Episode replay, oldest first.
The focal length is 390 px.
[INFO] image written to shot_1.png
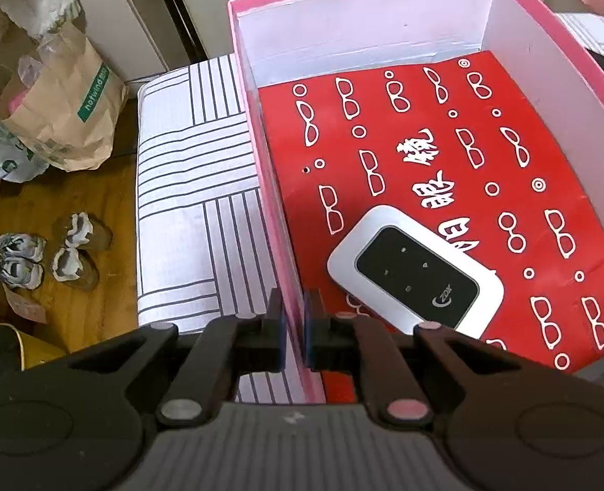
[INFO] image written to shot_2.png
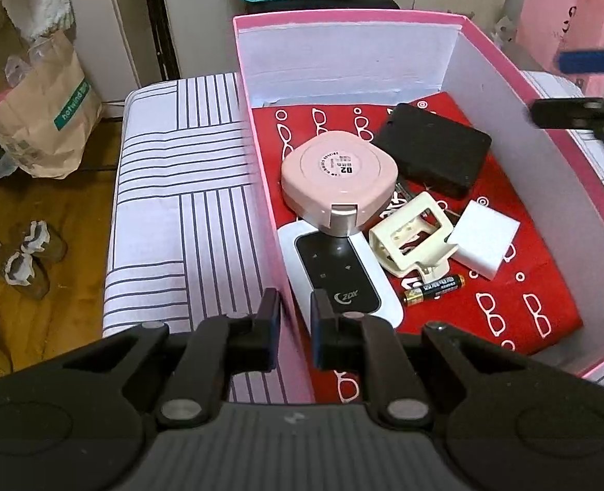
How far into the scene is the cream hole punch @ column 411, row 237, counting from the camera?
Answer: 25.2cm
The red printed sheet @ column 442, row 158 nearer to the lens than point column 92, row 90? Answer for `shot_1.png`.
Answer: Yes
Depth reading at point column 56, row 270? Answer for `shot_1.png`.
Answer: 96.4cm
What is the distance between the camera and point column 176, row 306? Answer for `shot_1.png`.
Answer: 26.3cm
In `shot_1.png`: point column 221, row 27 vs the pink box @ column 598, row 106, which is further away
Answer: Point column 221, row 27
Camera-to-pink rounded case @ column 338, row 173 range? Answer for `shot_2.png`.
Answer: 26.5cm
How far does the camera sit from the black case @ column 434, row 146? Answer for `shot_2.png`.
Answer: 28.8cm
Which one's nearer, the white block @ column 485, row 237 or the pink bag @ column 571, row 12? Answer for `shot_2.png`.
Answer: The white block
